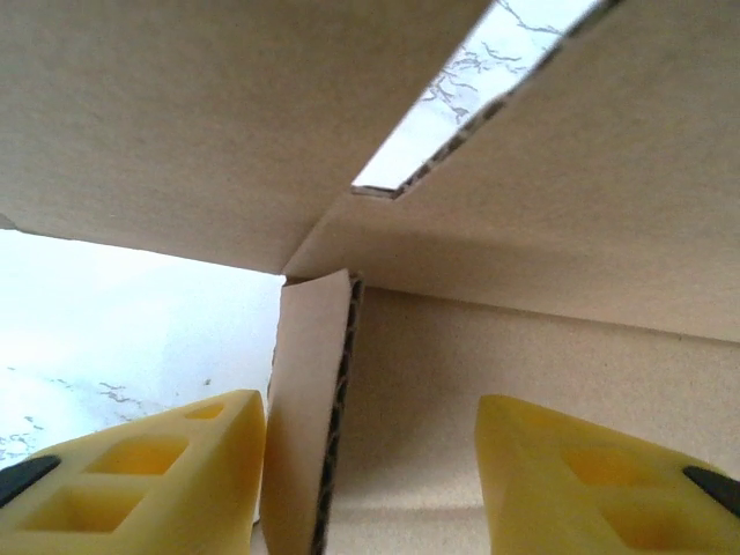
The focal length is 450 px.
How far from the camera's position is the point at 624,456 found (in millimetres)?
68

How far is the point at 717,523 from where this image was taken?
0.173 feet

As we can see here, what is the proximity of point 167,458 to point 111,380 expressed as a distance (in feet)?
0.253

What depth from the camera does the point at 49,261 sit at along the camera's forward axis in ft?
0.439

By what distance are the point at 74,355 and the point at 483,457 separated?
119mm

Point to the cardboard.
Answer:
(520, 150)

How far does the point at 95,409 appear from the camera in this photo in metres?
0.133

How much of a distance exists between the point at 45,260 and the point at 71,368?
0.108ft

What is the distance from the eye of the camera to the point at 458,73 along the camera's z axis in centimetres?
15.8

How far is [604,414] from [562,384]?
1.8cm

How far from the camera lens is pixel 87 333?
134 mm

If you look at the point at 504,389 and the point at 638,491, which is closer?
the point at 638,491

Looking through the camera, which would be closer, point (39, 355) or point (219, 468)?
point (219, 468)

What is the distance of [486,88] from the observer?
15.9cm

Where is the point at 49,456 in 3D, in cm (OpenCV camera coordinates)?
(-4.6, 2.6, 6.5)

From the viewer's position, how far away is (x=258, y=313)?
0.142 meters

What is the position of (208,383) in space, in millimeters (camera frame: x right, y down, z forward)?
(-49, 33, 139)
